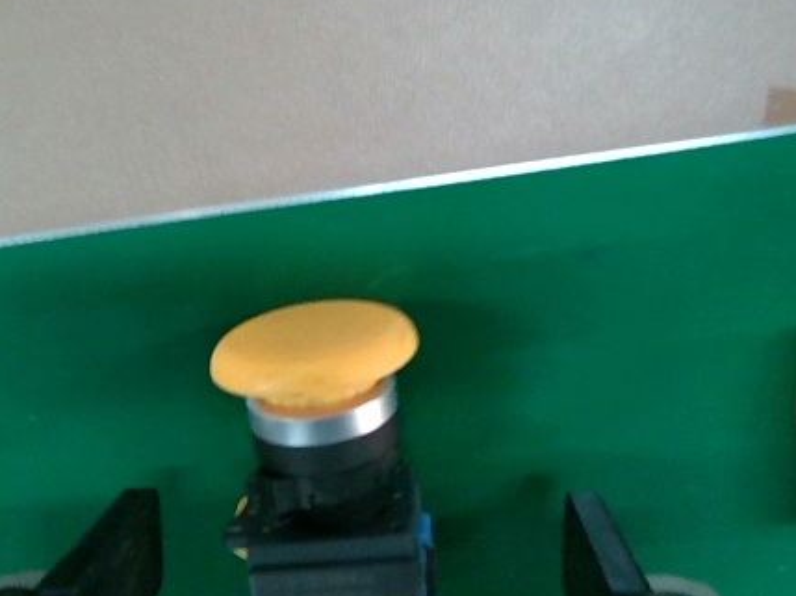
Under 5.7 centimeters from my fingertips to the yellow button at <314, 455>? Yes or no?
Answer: yes
